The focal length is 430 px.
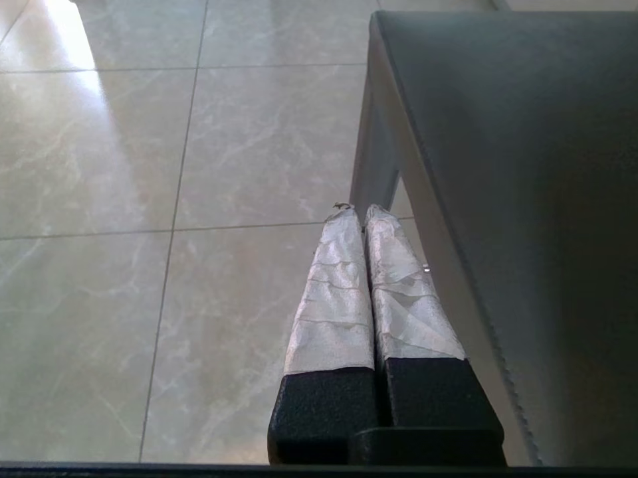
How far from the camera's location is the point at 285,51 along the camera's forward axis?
134.5cm

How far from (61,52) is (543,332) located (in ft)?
5.05

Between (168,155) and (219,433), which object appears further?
(168,155)

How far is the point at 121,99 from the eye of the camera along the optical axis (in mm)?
1168

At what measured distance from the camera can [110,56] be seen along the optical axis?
129.2 cm

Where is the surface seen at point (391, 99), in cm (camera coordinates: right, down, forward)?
(5.0, -9.5, 29.4)

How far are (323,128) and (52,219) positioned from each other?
664 mm

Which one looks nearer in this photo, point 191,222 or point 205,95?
point 191,222

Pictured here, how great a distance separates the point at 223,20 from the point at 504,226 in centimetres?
146.9

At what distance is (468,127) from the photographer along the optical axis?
0.868ft

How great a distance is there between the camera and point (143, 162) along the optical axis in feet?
3.35

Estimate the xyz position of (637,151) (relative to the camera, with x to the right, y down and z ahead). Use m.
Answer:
(0.195, -0.054, 0.258)

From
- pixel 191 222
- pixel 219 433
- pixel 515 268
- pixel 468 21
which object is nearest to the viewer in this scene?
pixel 515 268

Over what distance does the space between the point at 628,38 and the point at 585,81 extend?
7.3cm

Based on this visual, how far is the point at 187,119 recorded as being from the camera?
1.13 meters

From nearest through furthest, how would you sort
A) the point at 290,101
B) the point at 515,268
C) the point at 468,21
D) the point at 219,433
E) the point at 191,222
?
the point at 515,268 < the point at 468,21 < the point at 219,433 < the point at 191,222 < the point at 290,101

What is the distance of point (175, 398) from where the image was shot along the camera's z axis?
0.70 metres

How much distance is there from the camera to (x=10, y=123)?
109.4 cm

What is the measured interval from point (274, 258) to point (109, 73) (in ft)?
2.67

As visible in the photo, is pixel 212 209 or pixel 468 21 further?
pixel 212 209

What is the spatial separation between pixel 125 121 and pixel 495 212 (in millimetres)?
1098

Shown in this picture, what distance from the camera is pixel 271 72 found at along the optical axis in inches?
50.19

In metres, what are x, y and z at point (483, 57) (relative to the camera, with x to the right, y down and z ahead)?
(0.118, -0.130, 0.306)
